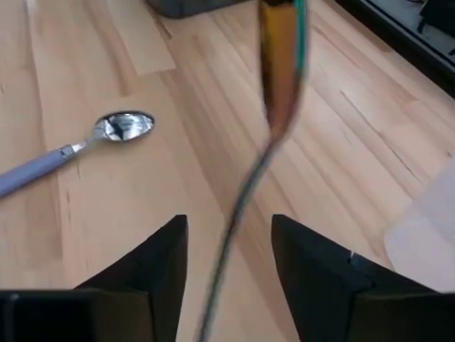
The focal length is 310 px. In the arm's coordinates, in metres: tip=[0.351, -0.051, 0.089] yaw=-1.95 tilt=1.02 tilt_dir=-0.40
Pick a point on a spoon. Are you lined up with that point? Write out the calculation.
Spoon: at (122, 126)
Spot straight below the gripper: (215, 302)
Gap right in the image ≈ -0.077 m
Gap up in the image ≈ 0.135 m
Image right, in the arm's axes = (cos(yaw), sin(yaw)) = (cos(-1.95), sin(-1.95)) = (-0.370, -0.929)
Image up, in the arm's axes = (-sin(yaw), cos(yaw)) = (0.929, -0.370)
Move = gap right × image right + gap up × image up = -0.077 × (-0.370, -0.929) + 0.135 × (0.929, -0.370) = (0.154, 0.022) m
New position = tip + move = (0.351, -0.051) + (0.154, 0.022) = (0.505, -0.029) m
Distance to move = √(0.154² + 0.022²) = 0.156 m
Lined up (within 0.02 m)? 0.156 ≥ 0.02, so no
